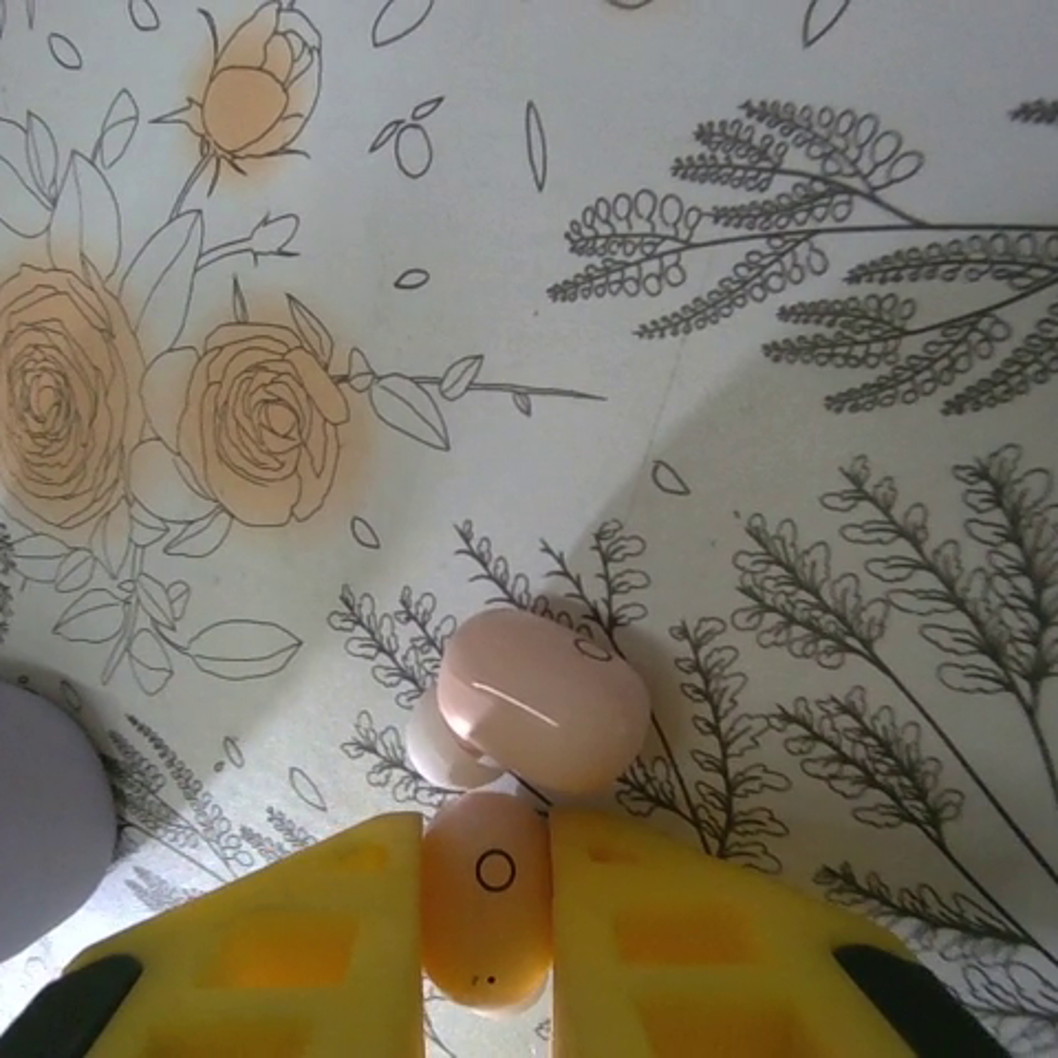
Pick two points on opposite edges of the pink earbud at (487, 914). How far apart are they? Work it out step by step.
Physical span ≈ 2.1 cm
Edge pixels: (487, 794), (487, 1010)
Apparent span = 1010 - 794 = 216 px
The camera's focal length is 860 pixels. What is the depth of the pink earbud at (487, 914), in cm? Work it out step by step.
Depth = focal length × physical span / apparent span = 860 × 2.1 / 216 = 8.4 cm
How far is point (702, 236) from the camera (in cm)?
8.0
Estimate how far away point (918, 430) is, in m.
0.074
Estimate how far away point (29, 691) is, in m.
0.141
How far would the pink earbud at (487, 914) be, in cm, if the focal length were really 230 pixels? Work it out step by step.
Depth = focal length × physical span / apparent span = 230 × 2.1 / 216 = 2.2 cm
